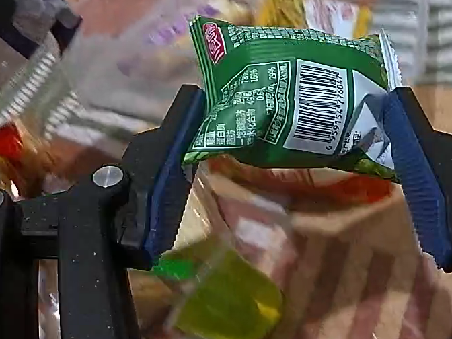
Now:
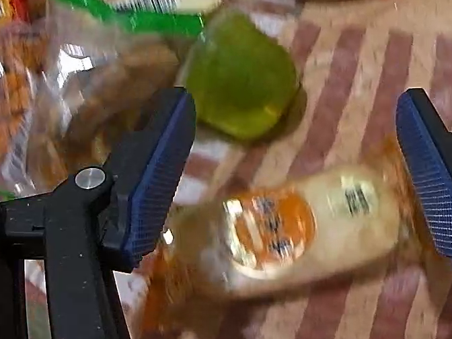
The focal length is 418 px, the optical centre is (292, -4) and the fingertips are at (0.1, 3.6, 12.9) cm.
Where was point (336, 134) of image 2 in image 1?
out of view
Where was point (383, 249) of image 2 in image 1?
out of view
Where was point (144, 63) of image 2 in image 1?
[141, 296]
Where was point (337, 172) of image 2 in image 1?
out of view
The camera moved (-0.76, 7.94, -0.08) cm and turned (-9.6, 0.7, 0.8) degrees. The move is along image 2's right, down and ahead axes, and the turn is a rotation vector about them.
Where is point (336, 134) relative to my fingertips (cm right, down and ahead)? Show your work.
In image 1: out of view, so can't triangulate
Depth by eye ~ 16.7 cm
Right of the camera ~ 1.8 cm
Down from the camera ~ 5.8 cm
From the fingertips = (right, down, depth) - fingertips = (1.8, 5.8, 16.7) - (0.1, 3.6, 12.9) = (1.7, 2.2, 3.8) cm
Would the fingertips close on that exact spot? no
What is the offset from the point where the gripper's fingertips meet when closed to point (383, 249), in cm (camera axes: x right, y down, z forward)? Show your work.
In image 1: out of view, so can't triangulate
Depth by eye ~ 11.2 cm
Right of the camera ~ 2.9 cm
Down from the camera ~ 8.0 cm
From the fingertips = (right, down, depth) - fingertips = (2.9, 8.0, 11.2) - (0.1, 3.6, 12.9) = (2.8, 4.4, -1.7) cm
Would the fingertips close on that exact spot? no
